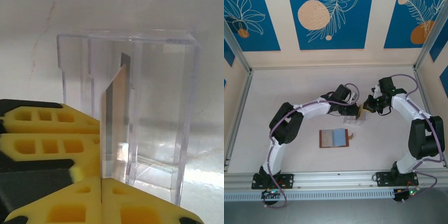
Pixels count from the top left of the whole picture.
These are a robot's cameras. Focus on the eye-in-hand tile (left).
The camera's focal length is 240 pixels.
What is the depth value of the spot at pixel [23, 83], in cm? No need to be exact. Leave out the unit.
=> 27
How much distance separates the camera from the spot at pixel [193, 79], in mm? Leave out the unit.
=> 165
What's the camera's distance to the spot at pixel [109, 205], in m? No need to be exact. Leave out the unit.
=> 0.07
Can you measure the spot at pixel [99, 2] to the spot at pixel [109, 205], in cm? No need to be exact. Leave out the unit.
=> 16
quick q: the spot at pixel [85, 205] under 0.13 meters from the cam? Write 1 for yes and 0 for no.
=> 1
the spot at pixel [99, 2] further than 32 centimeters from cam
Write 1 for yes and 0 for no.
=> 0
